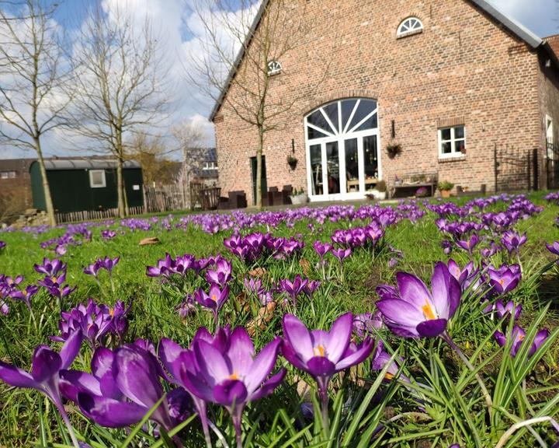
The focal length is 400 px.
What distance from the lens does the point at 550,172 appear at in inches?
597

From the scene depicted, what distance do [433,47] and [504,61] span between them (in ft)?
8.20

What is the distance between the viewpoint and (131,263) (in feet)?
11.9

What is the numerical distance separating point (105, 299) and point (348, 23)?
672 inches

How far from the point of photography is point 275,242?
8.33 feet

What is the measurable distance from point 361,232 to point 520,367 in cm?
185

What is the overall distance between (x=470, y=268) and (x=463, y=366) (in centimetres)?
37

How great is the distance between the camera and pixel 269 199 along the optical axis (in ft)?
58.2

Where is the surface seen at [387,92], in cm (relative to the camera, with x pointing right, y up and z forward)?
(429, 524, 1581)

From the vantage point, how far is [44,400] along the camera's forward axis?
1303 mm

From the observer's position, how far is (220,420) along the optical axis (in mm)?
859

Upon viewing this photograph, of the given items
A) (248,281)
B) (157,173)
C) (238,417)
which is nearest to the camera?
(238,417)

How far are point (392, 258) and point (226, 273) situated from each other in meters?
1.39

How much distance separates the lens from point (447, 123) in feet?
47.4

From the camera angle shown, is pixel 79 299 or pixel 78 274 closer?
pixel 79 299

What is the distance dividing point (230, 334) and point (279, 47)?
66.5 ft

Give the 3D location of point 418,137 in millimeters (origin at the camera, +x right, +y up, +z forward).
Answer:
(5288, 3303, 15141)

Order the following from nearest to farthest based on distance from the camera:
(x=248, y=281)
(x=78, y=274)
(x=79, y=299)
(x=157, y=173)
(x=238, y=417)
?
(x=238, y=417) < (x=248, y=281) < (x=79, y=299) < (x=78, y=274) < (x=157, y=173)

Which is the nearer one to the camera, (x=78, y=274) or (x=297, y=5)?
(x=78, y=274)

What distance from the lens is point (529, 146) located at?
1345 cm

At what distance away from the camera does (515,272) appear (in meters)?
1.31

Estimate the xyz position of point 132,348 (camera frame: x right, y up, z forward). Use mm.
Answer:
(-238, -202, 642)

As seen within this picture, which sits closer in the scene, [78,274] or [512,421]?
[512,421]
